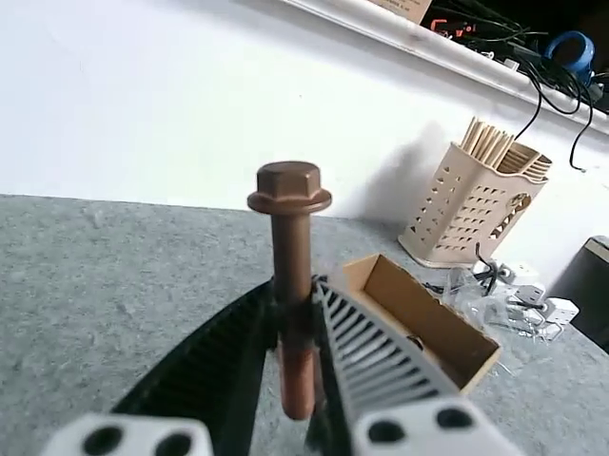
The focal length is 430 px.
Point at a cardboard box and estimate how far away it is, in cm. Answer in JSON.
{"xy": [379, 284], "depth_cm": 45.5}
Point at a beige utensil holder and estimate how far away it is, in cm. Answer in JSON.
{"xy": [472, 204], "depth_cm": 54.1}
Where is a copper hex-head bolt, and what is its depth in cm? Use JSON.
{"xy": [290, 194], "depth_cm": 10.4}
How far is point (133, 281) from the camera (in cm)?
35.6
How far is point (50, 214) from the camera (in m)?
0.39
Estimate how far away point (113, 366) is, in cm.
28.1
